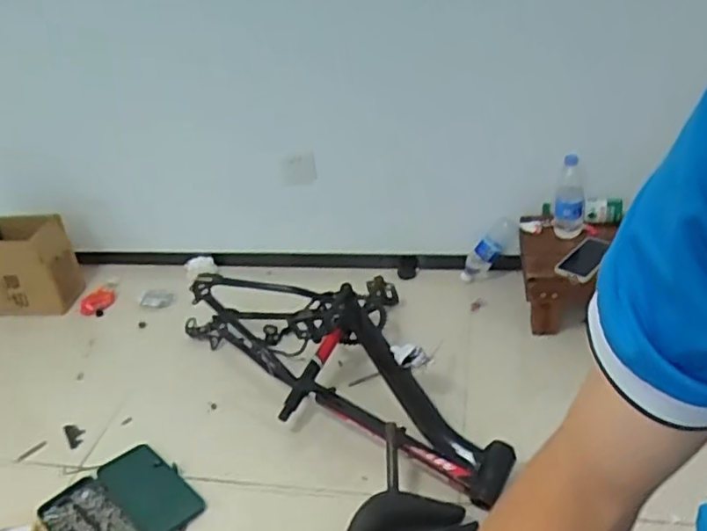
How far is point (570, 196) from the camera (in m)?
1.474
